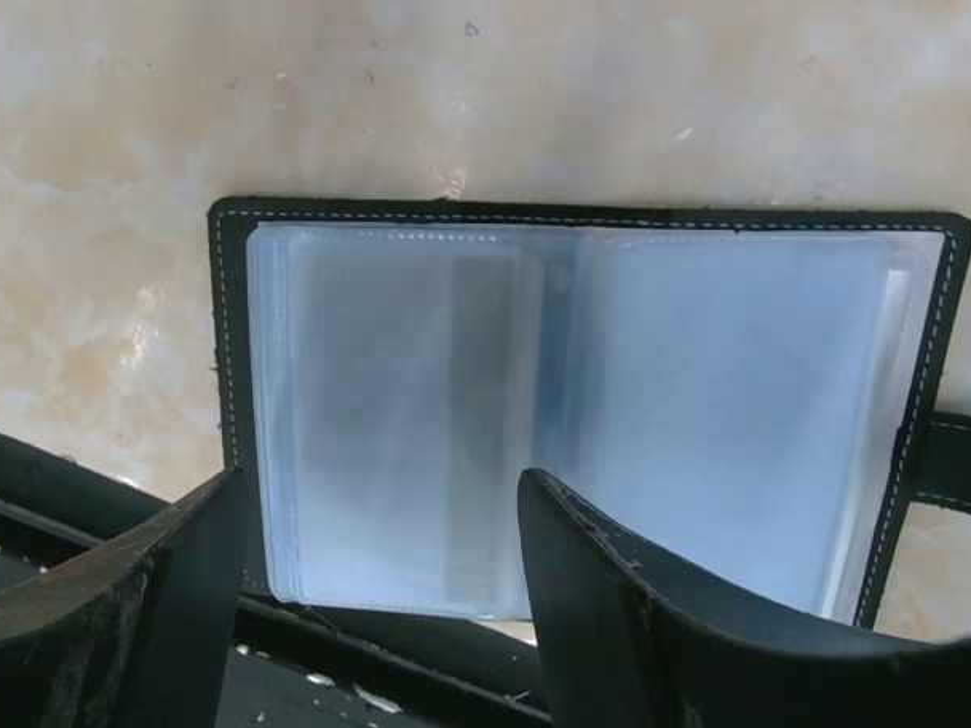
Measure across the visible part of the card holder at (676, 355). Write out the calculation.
Physical span: about 15.8 cm
Opposite edges: (224, 404), (930, 422)
Span in the image = sqrt((930 - 224)^2 + (422 - 404)^2) = 706 px
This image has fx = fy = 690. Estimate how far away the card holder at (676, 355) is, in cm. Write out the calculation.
Distance = focal length * physical span / span in the image = 690 * 15.8 / 706 = 15.4 cm
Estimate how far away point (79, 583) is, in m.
0.085
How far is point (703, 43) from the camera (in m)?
0.134
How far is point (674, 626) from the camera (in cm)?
7.0
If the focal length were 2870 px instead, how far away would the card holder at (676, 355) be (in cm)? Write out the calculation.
Distance = focal length * physical span / span in the image = 2870 * 15.8 / 706 = 64.2 cm
